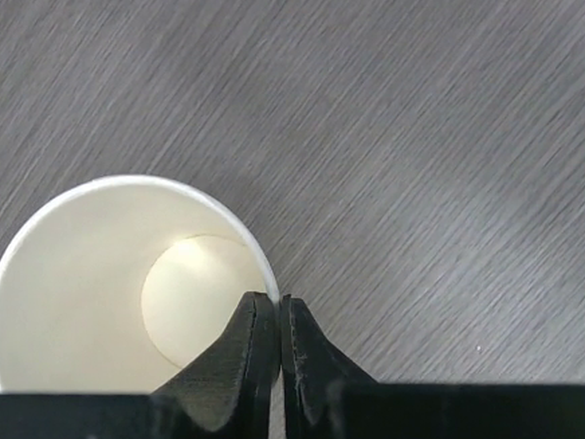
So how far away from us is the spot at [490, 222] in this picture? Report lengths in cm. 23.7 centimeters.
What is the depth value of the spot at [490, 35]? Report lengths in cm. 23.8 centimeters.
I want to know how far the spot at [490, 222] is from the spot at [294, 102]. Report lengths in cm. 10.5 centimeters.
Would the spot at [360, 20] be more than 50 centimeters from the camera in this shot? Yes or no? No.
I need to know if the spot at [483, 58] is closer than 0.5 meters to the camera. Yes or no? Yes.
